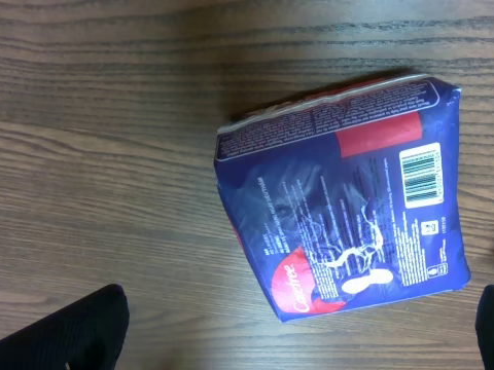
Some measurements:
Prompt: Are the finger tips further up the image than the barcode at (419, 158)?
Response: No.

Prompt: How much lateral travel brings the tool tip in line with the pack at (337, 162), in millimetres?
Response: From here, 20mm right.

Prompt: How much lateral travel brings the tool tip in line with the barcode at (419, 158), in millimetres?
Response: From here, 58mm right.

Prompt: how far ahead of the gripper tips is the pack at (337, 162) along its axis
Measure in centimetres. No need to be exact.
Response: The pack at (337, 162) is 7cm ahead.

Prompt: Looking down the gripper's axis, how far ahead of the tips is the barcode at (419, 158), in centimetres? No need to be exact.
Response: Something like 7cm.

